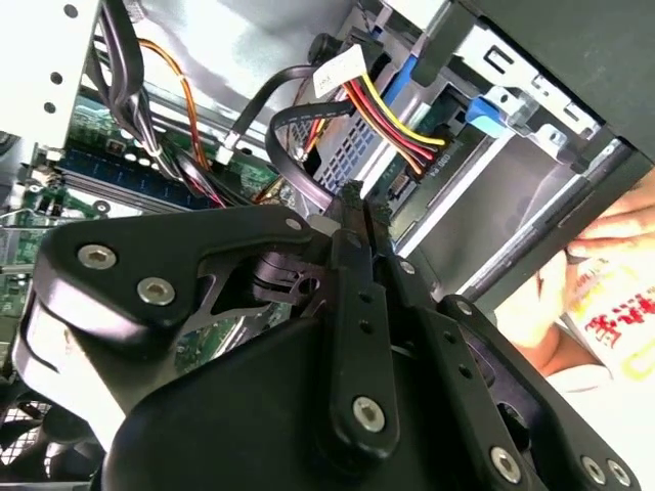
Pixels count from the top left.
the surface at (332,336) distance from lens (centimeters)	7.8
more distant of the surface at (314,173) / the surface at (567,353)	surface at (567,353)
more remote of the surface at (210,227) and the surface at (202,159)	surface at (202,159)
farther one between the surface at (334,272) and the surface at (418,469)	surface at (334,272)
